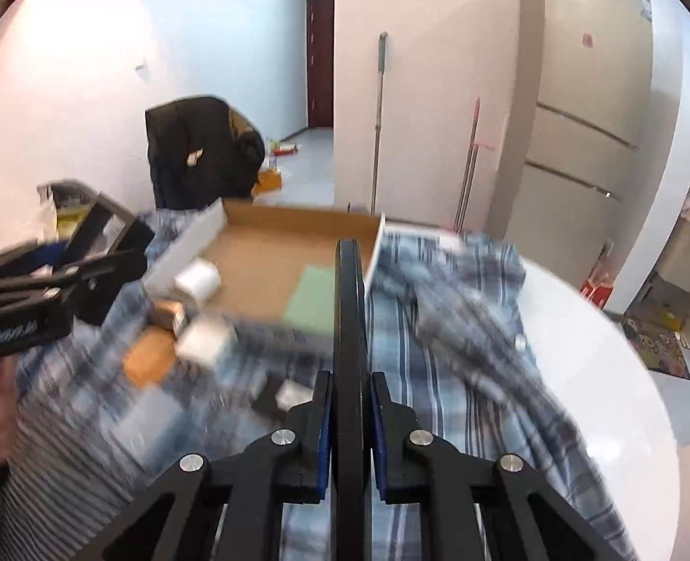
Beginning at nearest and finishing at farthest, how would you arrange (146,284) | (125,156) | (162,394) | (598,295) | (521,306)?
(162,394)
(146,284)
(521,306)
(598,295)
(125,156)

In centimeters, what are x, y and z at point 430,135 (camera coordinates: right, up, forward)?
(44.5, 77.1, 140.6)

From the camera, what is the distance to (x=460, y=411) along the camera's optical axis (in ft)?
0.71

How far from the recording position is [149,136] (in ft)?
3.80

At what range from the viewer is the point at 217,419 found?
208 millimetres

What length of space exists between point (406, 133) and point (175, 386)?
1.57 meters

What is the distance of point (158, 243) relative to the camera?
1.294 feet

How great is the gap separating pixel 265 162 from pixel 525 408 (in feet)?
8.24

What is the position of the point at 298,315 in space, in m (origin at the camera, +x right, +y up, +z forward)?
(-0.045, -0.034, 0.288)

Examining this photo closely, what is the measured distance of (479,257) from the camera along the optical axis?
341 millimetres

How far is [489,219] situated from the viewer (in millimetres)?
1488

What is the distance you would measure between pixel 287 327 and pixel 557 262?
1379 mm

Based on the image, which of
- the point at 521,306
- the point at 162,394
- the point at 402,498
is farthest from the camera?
the point at 521,306

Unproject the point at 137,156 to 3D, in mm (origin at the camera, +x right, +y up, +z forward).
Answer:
(-1371, 854, 1509)

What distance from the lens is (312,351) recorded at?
0.26 metres

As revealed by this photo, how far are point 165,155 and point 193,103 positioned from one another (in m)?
0.29

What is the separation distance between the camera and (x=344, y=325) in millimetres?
108

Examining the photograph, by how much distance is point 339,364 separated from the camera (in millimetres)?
98

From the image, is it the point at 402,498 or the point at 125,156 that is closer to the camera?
the point at 402,498

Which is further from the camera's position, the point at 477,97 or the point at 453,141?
the point at 453,141

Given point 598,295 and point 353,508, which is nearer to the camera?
point 353,508

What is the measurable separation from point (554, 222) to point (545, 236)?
0.08 m

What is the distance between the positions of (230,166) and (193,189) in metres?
0.23
